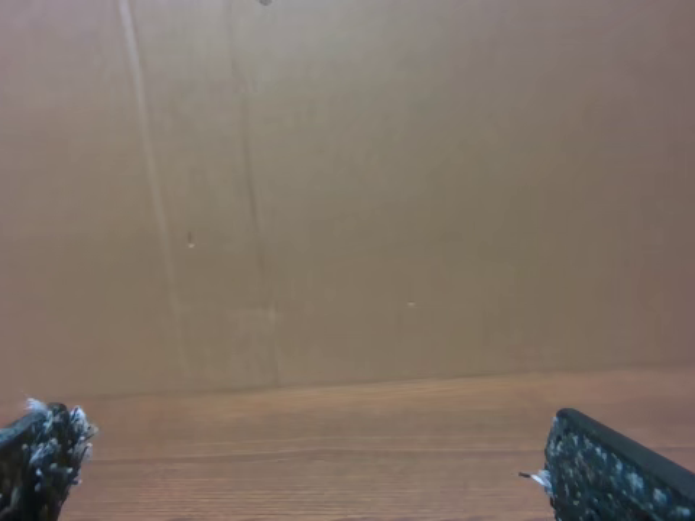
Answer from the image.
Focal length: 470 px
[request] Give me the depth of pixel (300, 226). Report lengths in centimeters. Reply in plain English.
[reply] It's roughly 62.8 cm from the lens.
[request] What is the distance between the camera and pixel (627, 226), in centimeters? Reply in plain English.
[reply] I'd estimate 59.4 cm.
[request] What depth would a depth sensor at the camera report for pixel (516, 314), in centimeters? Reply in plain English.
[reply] I'd estimate 62.7 cm.
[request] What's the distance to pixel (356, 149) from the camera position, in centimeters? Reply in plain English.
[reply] Maybe 60.1 cm.
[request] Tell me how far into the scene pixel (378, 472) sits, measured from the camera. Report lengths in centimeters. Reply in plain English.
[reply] Pixel (378, 472) sits about 46.9 cm away.
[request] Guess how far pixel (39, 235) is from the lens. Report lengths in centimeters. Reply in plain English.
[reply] Roughly 66.0 cm from the viewpoint.
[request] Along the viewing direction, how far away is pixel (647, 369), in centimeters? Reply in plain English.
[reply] Its depth is about 61.1 cm.
